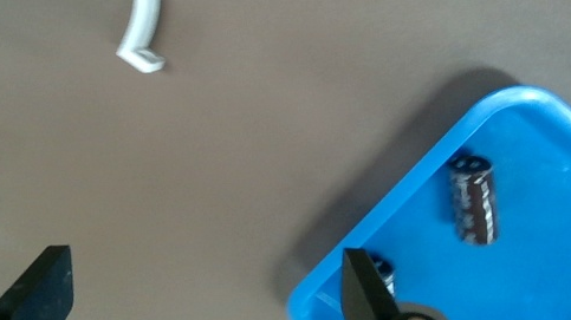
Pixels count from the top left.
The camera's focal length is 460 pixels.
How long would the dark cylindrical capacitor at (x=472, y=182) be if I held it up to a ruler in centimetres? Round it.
Roughly 6 cm at its longest.
